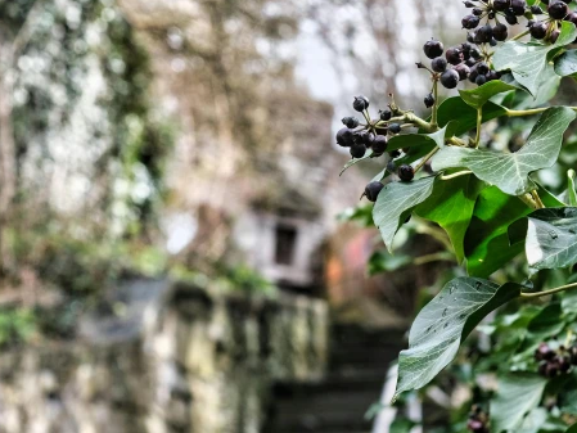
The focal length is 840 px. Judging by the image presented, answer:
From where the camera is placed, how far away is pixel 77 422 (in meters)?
3.92

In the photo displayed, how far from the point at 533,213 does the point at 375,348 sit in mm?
6025

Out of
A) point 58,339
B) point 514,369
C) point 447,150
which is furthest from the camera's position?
point 58,339

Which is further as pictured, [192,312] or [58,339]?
[192,312]

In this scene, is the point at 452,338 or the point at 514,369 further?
the point at 514,369

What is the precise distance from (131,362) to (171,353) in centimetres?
53

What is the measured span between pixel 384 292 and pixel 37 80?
4072 millimetres

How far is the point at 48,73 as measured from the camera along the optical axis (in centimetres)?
597

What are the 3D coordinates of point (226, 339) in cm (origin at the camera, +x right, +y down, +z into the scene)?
(-40, 79, 545)

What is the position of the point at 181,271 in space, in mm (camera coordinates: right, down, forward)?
(-749, 387, 5931)

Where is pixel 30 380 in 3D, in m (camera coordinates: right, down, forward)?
(-1.14, 0.72, 3.75)

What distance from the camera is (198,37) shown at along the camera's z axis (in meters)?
7.06

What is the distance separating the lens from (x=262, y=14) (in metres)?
6.21

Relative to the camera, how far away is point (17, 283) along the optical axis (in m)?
4.61

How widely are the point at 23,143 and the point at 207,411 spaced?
7.17 feet

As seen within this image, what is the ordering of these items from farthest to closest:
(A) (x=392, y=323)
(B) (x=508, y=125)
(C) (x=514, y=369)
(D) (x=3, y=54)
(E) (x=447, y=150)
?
(A) (x=392, y=323) → (D) (x=3, y=54) → (B) (x=508, y=125) → (C) (x=514, y=369) → (E) (x=447, y=150)

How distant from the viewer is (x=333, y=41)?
387 cm

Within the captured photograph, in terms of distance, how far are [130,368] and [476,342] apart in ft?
10.7

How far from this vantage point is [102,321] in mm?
4421

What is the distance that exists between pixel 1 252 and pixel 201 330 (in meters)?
1.29

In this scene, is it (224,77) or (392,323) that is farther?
(392,323)

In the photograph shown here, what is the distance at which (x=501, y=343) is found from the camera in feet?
3.43

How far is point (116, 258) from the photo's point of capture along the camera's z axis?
16.9 ft
